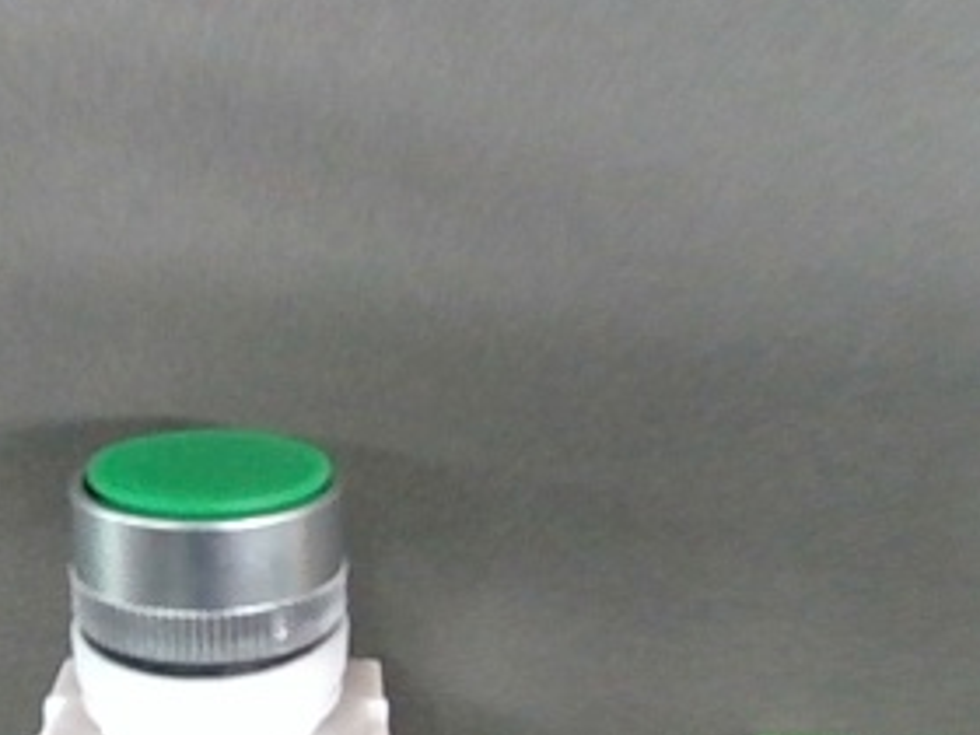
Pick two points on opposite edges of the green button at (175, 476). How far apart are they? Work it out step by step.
Real size: about 2.5 cm
Edges: (85, 476), (330, 476)
Size in pixels = 330 - 85 = 245 px
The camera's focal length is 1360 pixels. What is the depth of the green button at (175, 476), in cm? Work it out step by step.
Depth = focal length * real size / size in pixels = 1360 * 2.5 / 245 = 13.9 cm
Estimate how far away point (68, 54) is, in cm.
14.4
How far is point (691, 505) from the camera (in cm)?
15.7
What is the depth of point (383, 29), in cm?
14.3
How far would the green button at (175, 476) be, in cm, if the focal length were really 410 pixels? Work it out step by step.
Depth = focal length * real size / size in pixels = 410 * 2.5 / 245 = 4.2 cm
